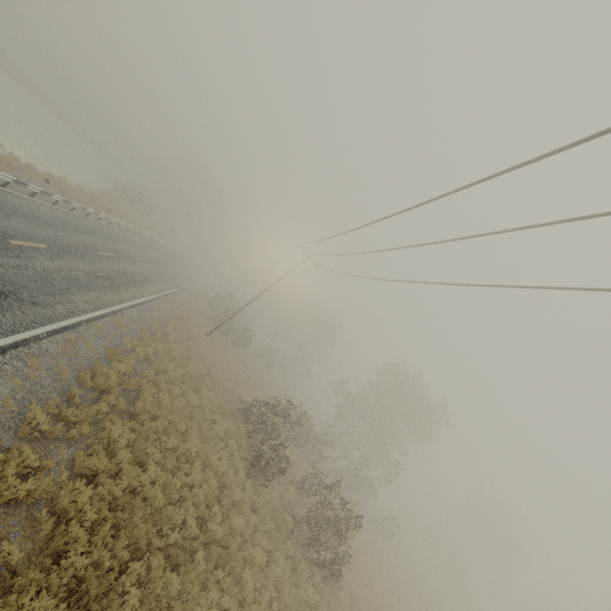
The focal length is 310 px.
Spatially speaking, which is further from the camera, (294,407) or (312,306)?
(312,306)

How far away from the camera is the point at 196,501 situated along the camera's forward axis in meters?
10.1

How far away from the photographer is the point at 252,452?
1566cm

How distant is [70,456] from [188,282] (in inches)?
1347

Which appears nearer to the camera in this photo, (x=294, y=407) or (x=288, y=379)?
(x=294, y=407)

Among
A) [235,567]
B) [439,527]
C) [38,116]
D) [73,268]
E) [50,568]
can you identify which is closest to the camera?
[50,568]

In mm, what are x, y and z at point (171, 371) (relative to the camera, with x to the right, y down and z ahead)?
(-6521, 3226, 14852)

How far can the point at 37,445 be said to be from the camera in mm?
6961

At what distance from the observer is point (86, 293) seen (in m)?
13.6

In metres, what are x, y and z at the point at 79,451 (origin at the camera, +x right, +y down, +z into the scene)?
(-5.79, 3.73, 7.83)

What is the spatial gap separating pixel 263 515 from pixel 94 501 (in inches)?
314

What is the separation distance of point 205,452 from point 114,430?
4531mm

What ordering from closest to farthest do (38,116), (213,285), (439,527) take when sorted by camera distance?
(38,116) → (439,527) → (213,285)

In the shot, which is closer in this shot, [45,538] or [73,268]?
[45,538]

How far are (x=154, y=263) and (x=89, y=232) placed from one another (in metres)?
9.93

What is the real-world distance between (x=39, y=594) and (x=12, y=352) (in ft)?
18.9

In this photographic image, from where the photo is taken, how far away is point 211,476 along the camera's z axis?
11.8 m

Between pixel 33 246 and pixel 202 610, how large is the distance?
46.0ft
